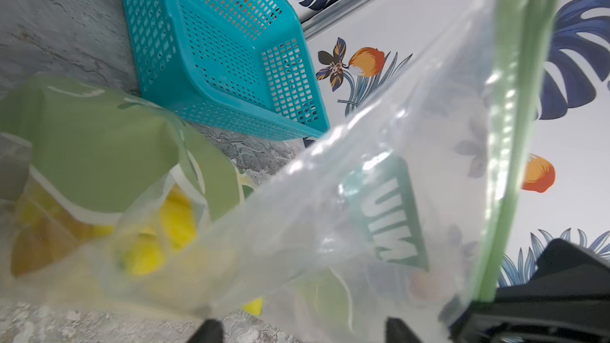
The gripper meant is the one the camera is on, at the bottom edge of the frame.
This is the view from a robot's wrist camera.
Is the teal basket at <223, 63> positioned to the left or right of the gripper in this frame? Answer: Left
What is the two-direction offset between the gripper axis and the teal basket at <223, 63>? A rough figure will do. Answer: Left 14 centimeters; up 5 centimeters
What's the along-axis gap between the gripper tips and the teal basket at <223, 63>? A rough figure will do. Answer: Approximately 42 centimeters
